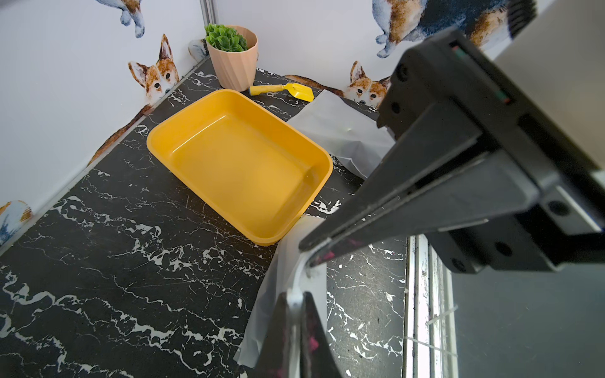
Question: Quick one: depth of the spot at pixel <204, 279>?
Answer: 0.377 meters

Question: Determine whether the empty yellow tray located at <239, 164> is positioned at a distance of less than 0.37 meters from the camera. Answer yes or no.
Answer: no

Question: Does the spot at pixel <361, 312> lie beyond 0.2 meters of the camera? Answer yes or no.
Answer: yes

Question: Tell me if the spot at pixel <128, 92> is nearer to the camera than 1.1 meters. Answer yes or no.
Answer: yes

Question: Is the distance from the camera to the spot at pixel <342, 357> smaller than the distance from the camera to the spot at pixel <141, 143>? Answer yes or no.
Answer: yes

Question: What distance separates the empty yellow tray located at <239, 164> from the spot at pixel <342, 357>?
Answer: 0.405 meters

Question: Camera-to-spot at pixel <536, 340> range?
Answer: 0.396 meters

Question: Tell me the distance from the camera to the spot at pixel <53, 109>.
Answer: 0.384 meters

